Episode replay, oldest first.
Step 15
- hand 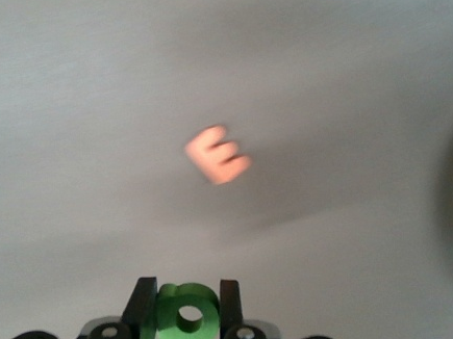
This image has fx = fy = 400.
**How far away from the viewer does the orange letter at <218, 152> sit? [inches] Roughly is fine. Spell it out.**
Nine inches

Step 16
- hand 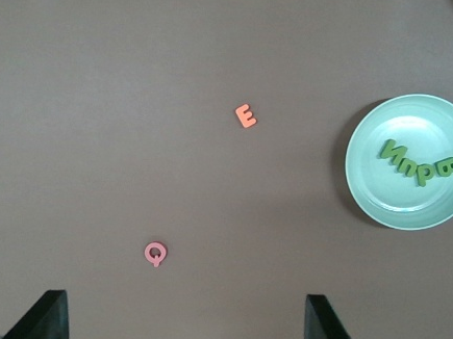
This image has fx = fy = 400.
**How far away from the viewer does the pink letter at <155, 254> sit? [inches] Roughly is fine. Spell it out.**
Twenty-five inches

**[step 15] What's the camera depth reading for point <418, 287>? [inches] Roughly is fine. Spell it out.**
Eleven inches

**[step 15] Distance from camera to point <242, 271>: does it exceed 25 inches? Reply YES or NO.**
NO

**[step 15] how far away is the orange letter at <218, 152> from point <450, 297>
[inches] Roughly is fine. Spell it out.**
Seven inches

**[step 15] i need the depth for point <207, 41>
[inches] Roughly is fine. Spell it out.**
Nine inches

